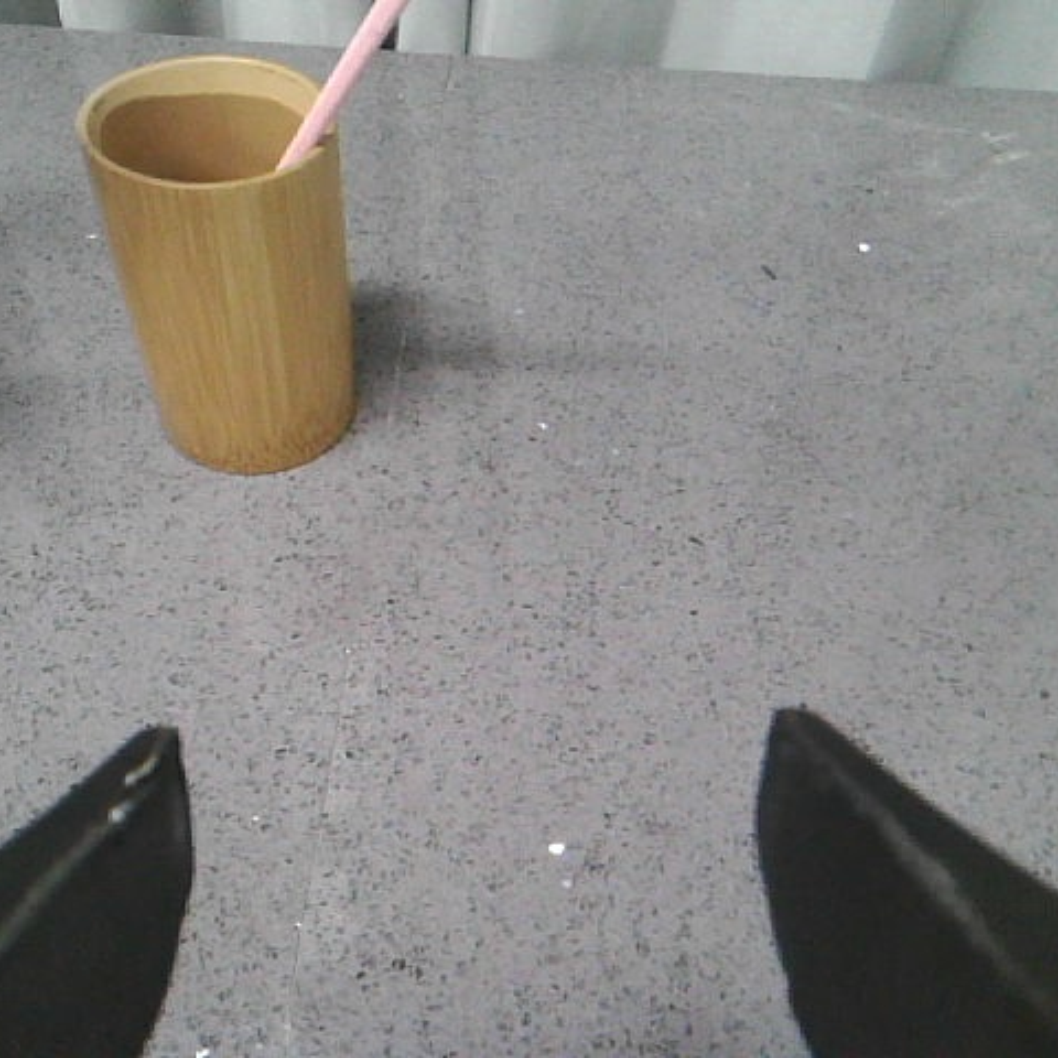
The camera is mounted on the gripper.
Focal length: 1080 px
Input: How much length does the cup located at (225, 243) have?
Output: 14.7 centimeters
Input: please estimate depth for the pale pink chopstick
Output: 33.2 centimeters
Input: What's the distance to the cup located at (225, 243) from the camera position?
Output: 33.7 centimeters
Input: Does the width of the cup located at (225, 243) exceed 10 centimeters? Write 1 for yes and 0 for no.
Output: 0
